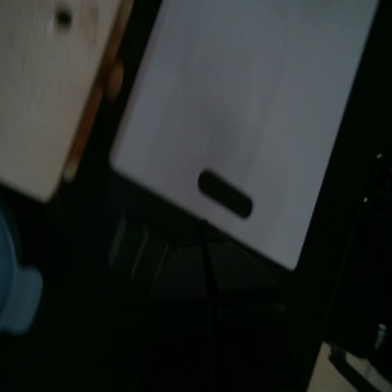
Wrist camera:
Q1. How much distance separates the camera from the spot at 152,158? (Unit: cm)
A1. 25.5

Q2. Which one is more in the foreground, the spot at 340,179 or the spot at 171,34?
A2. spot at 171,34

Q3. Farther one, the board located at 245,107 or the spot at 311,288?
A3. spot at 311,288

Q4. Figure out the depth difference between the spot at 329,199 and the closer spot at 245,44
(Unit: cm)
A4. 6.2

